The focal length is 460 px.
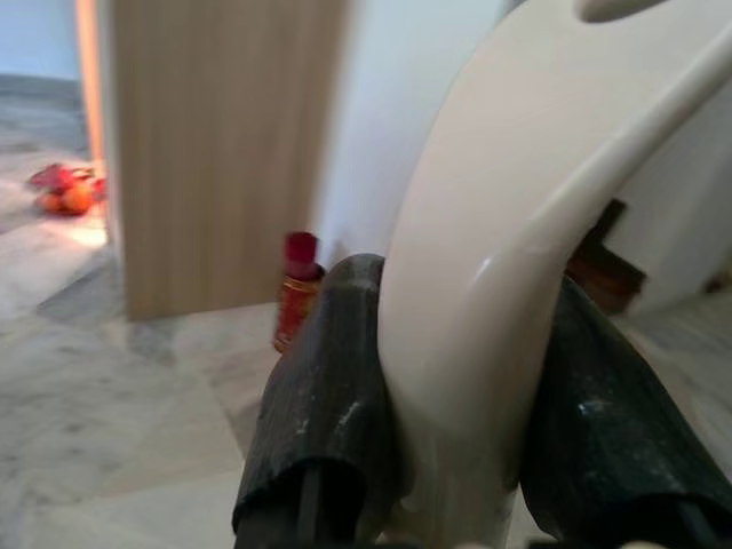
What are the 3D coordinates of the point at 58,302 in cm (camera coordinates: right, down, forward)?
(-74.4, 8.3, 112.3)

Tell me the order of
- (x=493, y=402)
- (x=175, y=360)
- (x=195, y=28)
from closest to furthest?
(x=493, y=402) < (x=195, y=28) < (x=175, y=360)

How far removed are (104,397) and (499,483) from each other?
1041mm

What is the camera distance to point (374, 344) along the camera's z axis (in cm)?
6.4

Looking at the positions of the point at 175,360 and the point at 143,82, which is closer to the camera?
the point at 143,82

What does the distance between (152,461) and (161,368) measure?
0.225 metres

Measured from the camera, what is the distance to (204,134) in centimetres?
93.5

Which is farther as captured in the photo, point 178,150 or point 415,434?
point 178,150

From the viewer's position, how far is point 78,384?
3.063ft

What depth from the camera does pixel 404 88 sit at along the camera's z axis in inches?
31.97

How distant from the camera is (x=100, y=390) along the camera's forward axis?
0.934 m

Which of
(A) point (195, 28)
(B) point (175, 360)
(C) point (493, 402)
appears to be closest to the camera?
(C) point (493, 402)

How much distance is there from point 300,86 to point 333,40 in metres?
0.113

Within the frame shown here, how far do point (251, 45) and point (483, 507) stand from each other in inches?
37.87

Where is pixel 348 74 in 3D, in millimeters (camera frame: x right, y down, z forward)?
(-35, -400, 957)

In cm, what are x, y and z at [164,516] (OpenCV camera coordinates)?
(-34.2, 42.2, 78.6)

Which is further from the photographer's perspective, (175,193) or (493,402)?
(175,193)

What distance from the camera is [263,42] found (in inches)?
34.84

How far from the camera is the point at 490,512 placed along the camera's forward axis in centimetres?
6.7

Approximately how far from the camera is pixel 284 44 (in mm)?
903

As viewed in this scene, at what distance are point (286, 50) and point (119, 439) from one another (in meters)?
0.809

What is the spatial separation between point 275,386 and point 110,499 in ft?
3.038

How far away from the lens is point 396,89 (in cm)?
83.1
